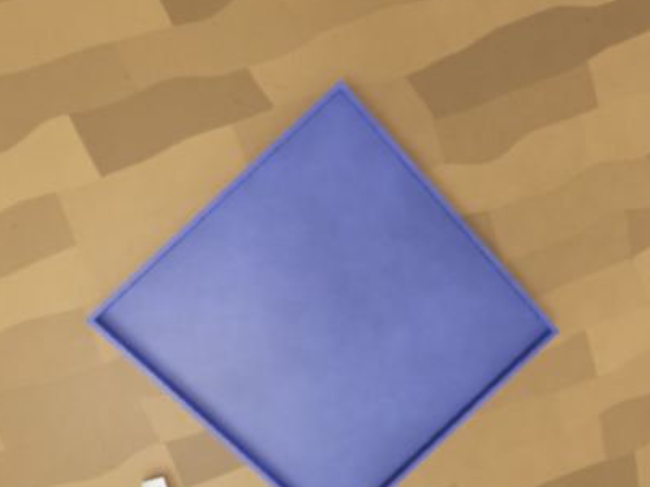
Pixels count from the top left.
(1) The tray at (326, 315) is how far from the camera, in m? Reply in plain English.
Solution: The camera is 0.262m from the tray at (326, 315).
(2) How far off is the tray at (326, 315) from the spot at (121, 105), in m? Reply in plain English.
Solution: I get 0.149m.
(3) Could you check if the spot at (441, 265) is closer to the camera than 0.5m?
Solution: yes
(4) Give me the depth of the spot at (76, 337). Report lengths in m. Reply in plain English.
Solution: It's roughly 0.265m from the lens.
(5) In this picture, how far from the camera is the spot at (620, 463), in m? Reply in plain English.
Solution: Depth: 0.274m.
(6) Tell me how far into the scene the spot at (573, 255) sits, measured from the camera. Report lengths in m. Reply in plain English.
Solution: Depth: 0.264m.
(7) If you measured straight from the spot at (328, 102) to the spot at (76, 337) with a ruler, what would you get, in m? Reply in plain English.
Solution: It comes to 0.181m.
